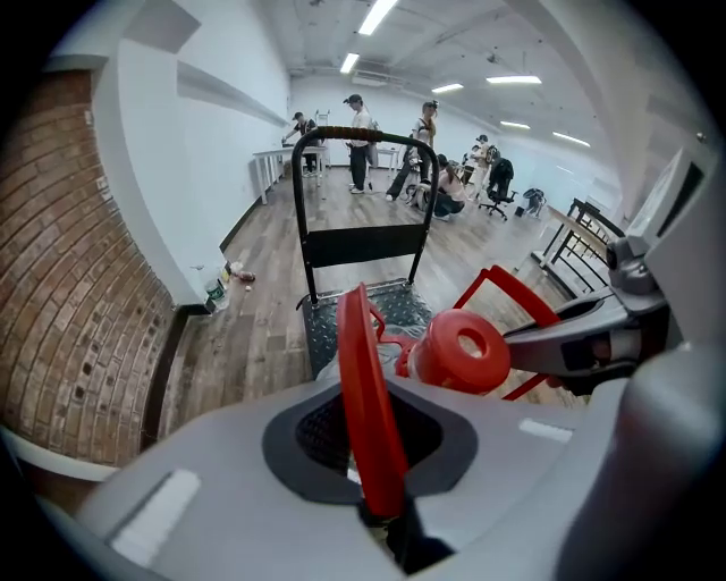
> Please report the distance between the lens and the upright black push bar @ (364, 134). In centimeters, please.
38.5
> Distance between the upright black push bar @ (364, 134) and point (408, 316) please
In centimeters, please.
69.8
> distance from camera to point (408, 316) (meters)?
0.748
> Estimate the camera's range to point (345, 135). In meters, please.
0.375
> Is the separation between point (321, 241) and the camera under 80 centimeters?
Yes.
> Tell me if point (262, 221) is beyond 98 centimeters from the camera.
Yes.
